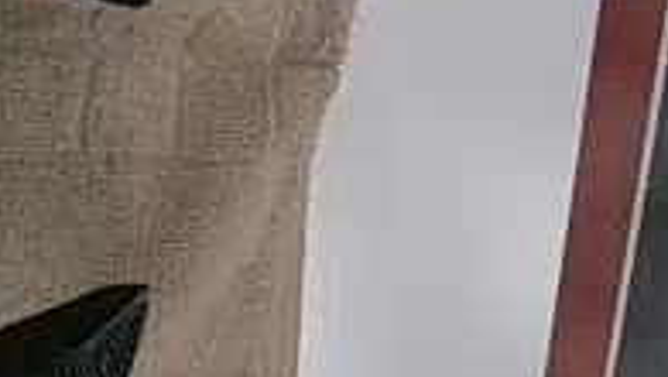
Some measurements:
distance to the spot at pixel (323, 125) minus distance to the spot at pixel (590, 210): -227 cm
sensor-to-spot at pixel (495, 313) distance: 44 cm
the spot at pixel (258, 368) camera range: 29 cm
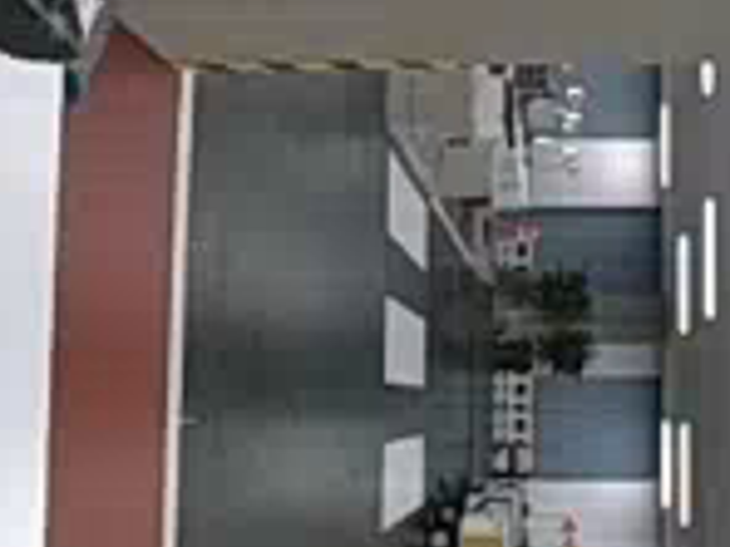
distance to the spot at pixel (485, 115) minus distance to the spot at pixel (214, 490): 475 cm
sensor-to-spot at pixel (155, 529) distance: 303 cm
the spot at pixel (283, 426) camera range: 441 cm
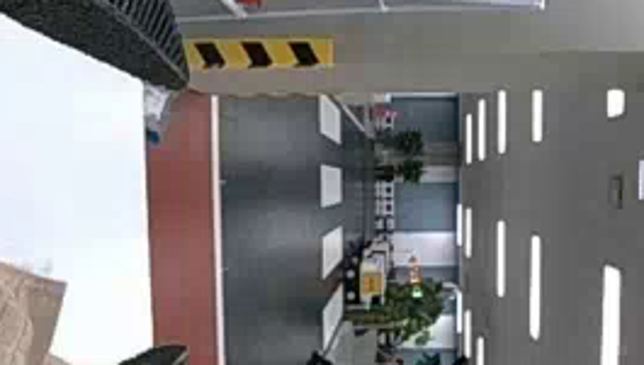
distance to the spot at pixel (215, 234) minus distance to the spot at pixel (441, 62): 103 cm
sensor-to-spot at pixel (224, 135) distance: 338 cm
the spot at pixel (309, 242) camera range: 593 cm
